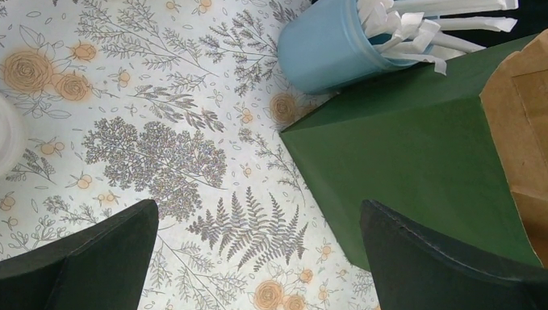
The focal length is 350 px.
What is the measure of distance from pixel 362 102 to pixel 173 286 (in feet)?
0.938

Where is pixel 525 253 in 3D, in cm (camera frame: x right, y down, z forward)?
(16.1, 6.3, 22.3)

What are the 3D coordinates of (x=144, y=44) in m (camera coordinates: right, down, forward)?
(-0.143, -0.121, 0.378)

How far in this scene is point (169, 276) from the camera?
1.260 feet

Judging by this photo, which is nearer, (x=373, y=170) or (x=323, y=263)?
(x=373, y=170)

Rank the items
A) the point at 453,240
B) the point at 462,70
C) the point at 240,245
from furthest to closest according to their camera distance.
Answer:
the point at 240,245
the point at 462,70
the point at 453,240

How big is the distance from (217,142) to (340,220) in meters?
0.177

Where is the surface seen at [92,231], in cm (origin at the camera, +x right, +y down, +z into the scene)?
(-5.5, 2.3, 10.4)

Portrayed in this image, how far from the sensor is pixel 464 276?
0.241 ft

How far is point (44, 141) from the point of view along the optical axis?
0.337m

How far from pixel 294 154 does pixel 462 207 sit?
223 millimetres

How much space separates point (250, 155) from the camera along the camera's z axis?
42.7 cm

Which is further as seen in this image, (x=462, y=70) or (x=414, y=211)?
(x=414, y=211)

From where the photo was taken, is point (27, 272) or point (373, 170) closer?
point (27, 272)

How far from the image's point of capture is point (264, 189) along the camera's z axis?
0.434m

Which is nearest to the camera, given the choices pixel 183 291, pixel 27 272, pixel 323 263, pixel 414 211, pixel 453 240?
pixel 27 272

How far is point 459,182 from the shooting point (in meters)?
0.239

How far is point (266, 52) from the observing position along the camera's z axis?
0.438 metres

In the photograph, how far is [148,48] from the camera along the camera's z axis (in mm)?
379

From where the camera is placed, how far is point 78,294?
0.273 ft

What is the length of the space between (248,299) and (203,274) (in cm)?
6.8

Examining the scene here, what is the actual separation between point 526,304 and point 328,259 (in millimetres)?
433

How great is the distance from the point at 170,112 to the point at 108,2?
132 millimetres
